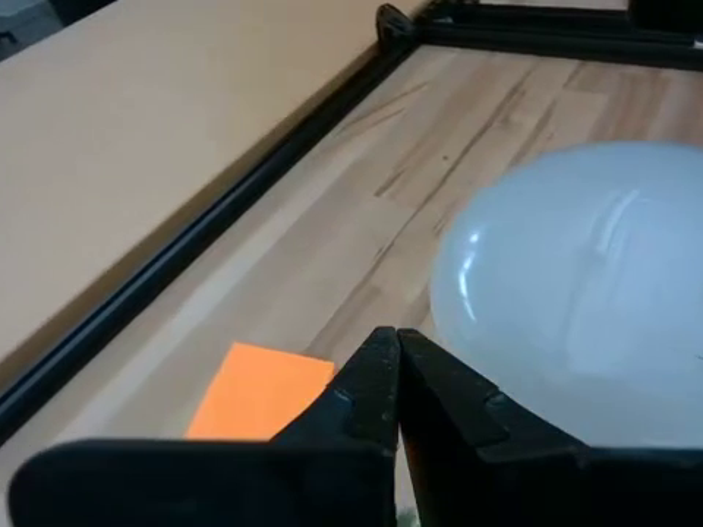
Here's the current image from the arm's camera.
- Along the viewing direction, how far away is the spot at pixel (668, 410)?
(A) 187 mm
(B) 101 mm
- B
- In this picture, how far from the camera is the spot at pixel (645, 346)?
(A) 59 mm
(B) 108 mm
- B
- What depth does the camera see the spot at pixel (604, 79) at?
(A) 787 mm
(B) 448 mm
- B
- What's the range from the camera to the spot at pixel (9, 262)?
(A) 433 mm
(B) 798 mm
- A
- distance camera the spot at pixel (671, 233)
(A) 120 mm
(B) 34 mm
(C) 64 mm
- A
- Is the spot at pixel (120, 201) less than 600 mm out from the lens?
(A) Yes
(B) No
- A
